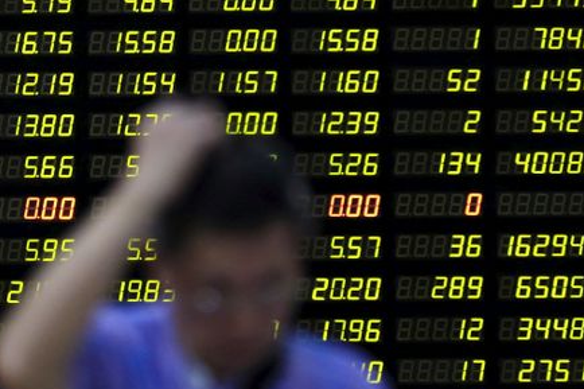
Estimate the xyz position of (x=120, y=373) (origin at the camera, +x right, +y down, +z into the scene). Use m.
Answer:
(-0.24, 0.25, 6.33)

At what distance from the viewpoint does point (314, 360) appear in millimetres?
6394

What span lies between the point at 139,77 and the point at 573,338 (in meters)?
2.42

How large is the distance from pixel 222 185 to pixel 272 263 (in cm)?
16

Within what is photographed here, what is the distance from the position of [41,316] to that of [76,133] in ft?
45.0

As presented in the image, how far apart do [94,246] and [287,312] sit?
271 millimetres

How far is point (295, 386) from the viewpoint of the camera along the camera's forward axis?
6344mm

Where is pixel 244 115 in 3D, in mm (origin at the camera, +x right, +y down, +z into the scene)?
(-204, -339, 19670)

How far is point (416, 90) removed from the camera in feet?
66.2

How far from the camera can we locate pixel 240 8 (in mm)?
20010

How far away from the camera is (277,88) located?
1979 centimetres

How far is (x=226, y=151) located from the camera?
6224mm

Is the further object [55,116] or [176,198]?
[55,116]

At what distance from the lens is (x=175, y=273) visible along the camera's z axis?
6190mm

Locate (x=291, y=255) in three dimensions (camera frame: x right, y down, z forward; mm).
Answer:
(-1, 80, 6116)

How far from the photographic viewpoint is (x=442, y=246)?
20302 millimetres

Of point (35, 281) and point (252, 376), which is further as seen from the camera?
point (35, 281)

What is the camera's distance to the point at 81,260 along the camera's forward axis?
6.07 meters

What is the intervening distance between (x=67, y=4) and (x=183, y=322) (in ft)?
45.8

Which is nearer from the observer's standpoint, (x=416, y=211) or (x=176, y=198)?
(x=176, y=198)

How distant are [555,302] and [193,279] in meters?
14.5
